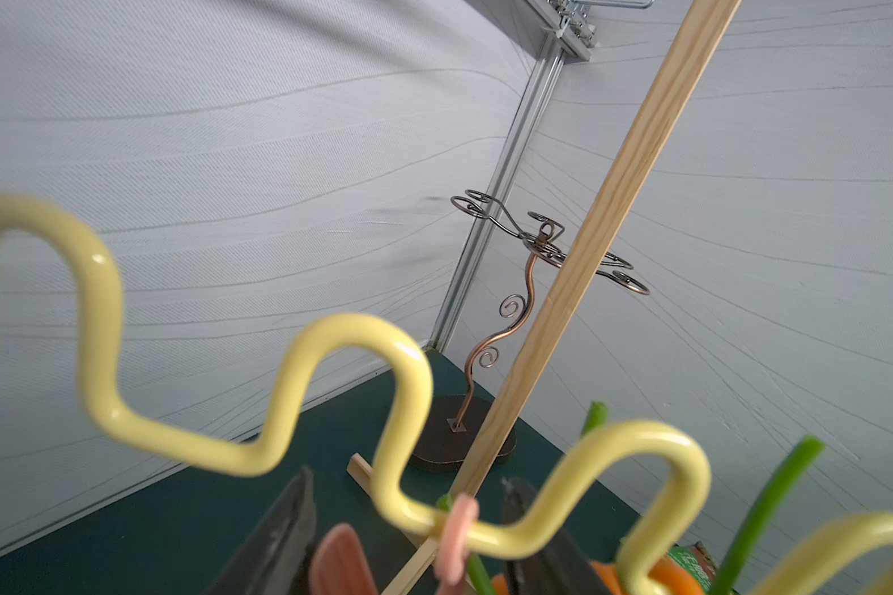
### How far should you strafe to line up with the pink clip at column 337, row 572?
15 mm to the left

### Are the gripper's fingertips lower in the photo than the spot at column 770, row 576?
no

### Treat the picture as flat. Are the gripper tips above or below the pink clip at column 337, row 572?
above

